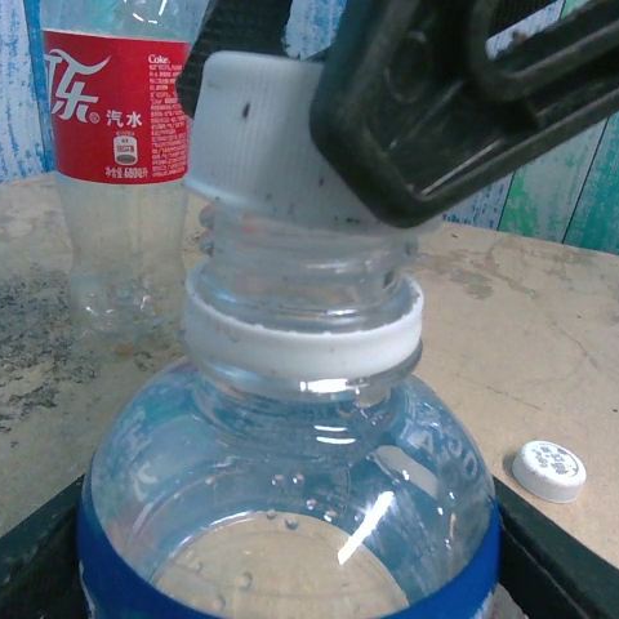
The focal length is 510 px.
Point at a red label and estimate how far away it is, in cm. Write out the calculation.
Pixel: (117, 119)
Edge pixels: (115, 38), (115, 183)
Size in the image = 183 - 38 = 145 px
Real size ≈ 6.3 cm
Depth = focal length · real size / size in the image = 510 · 6.3 / 145 = 22.2 cm
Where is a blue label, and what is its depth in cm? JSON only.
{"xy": [117, 593], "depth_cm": 5.7}
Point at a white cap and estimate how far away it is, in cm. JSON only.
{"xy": [548, 470], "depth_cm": 23.1}
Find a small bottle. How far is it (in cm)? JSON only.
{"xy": [284, 477], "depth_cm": 6.0}
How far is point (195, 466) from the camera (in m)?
0.064
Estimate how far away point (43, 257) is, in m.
0.414
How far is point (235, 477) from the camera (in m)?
0.062
